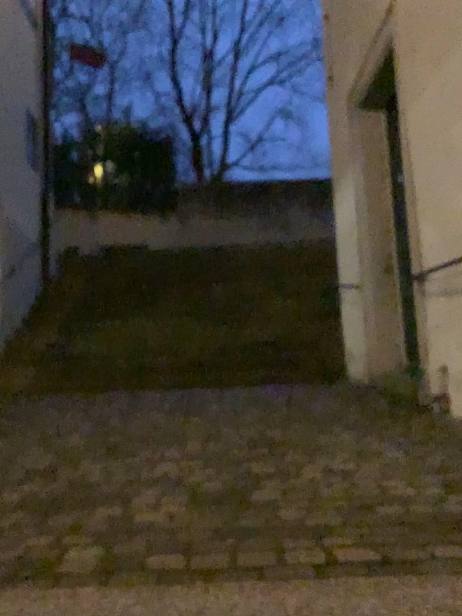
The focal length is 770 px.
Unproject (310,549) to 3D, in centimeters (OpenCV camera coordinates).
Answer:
(18, 55, 177)

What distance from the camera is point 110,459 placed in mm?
3030

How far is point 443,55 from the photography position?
405cm

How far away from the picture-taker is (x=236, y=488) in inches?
96.9

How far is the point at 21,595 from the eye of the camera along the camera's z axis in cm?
151

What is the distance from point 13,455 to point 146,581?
1763mm

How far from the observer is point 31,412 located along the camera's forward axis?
4.48 metres

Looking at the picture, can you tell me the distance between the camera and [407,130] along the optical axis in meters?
4.61

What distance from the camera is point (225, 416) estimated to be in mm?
4097

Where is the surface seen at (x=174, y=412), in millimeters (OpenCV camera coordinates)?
(-313, 587, 4297)

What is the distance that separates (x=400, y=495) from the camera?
228 cm

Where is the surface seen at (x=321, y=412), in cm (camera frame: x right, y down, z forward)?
(48, 56, 413)

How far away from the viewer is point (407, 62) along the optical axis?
14.8 feet
